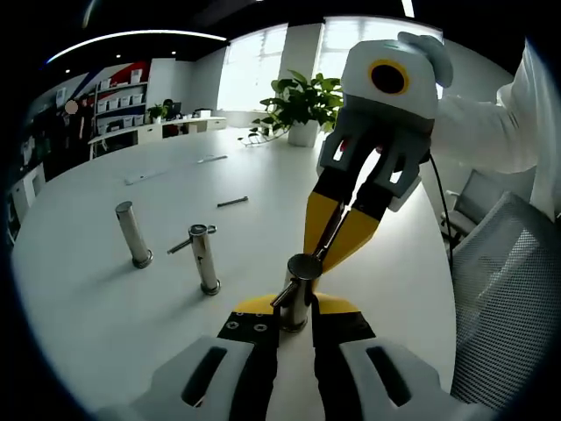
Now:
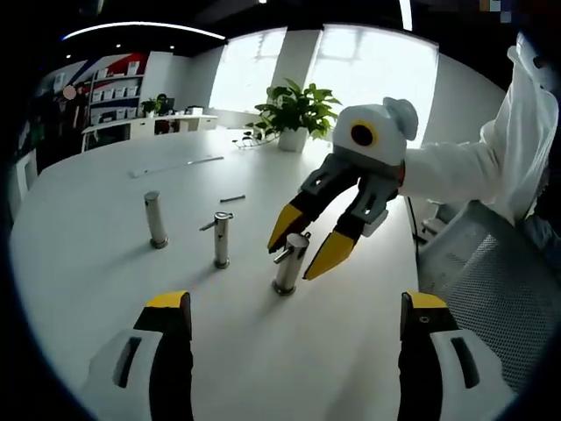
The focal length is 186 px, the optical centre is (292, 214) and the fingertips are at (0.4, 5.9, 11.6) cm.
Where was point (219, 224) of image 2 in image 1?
[195, 242]
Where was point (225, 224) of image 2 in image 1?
[204, 241]
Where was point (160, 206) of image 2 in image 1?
[134, 218]
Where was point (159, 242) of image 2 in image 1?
[141, 260]
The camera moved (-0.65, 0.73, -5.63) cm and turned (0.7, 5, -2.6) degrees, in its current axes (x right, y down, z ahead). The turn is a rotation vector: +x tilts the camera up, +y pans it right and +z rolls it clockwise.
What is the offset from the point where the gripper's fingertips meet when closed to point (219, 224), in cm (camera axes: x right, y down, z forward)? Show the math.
In image 1: (195, 242)
Lens distortion: too large to triangulate
Estimated depth ~ 15.8 cm
Right of the camera ~ -6.5 cm
Down from the camera ~ 0.9 cm
From the fingertips = (right, down, depth) - fingertips = (-6.5, 0.9, 15.8) - (0.4, 5.9, 11.6) = (-6.9, -5.0, 4.2) cm
Is that point where the fingertips would close? no
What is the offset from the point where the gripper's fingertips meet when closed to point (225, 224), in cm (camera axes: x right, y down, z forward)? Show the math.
In image 1: (204, 241)
Lens distortion: small
Without the rotation = (204, 241) rotated by (-0.7, -5, 2.6) degrees = (182, 240)
Parallax in x = 182 - 225 = -43 px
Pixels from centre = 182 - 292 = -110 px
Depth = (focal length * move right - pixels from centre * move ahead) / parallax = (186 * (-0.65) - (-110) * (-5.63)) / (-43) = (-120.9 - 619.3) / (-43) = -740.2 / (-43) = 17.2 cm
Right of the camera ~ -6.4 cm
Down from the camera ~ 0.9 cm
From the fingertips = (right, down, depth) - fingertips = (-6.4, 0.9, 17.2) - (0.4, 5.9, 11.6) = (-6.8, -5.0, 5.6) cm
Is that point where the fingertips would close? no
